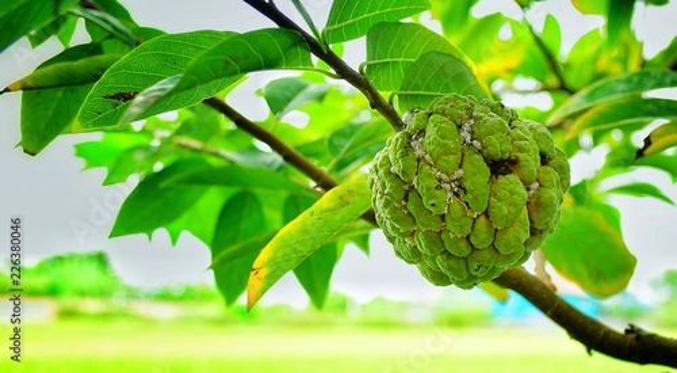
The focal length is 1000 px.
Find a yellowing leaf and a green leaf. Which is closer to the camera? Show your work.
Yellowing leaf: pixel (308, 235), depth ≈ 45.8 cm
Green leaf: pixel (146, 76), depth ≈ 41.1 cm
Comparison: 41.1 < 45.8
Closer to the camera: green leaf
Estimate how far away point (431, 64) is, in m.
0.46
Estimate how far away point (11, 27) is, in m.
0.43
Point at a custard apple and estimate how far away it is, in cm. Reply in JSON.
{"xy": [467, 189], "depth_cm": 42.2}
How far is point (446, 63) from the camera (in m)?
0.46
